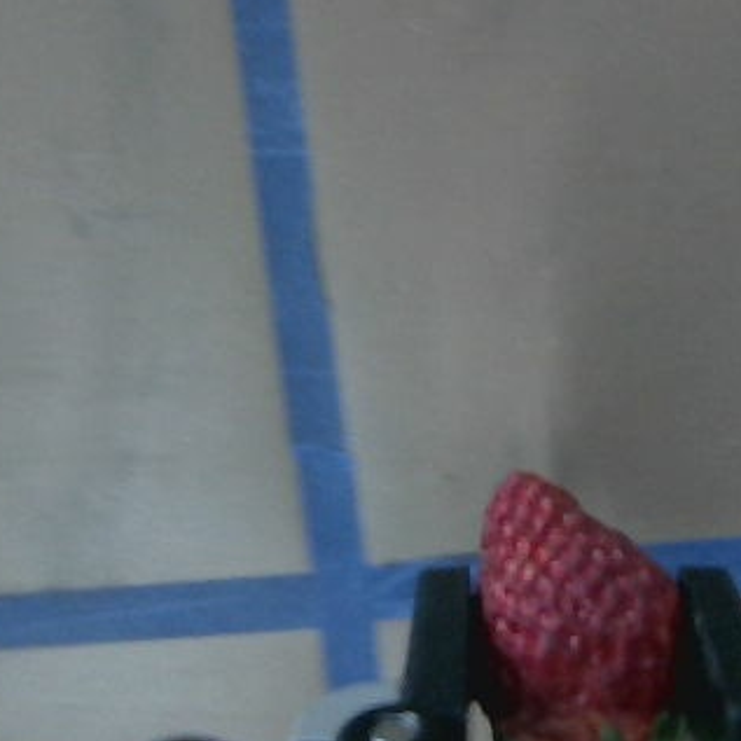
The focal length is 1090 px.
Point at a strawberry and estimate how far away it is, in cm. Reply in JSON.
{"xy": [578, 606], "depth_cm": 14.2}
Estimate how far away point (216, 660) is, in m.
0.189
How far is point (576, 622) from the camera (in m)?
0.141
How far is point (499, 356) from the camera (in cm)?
18.2
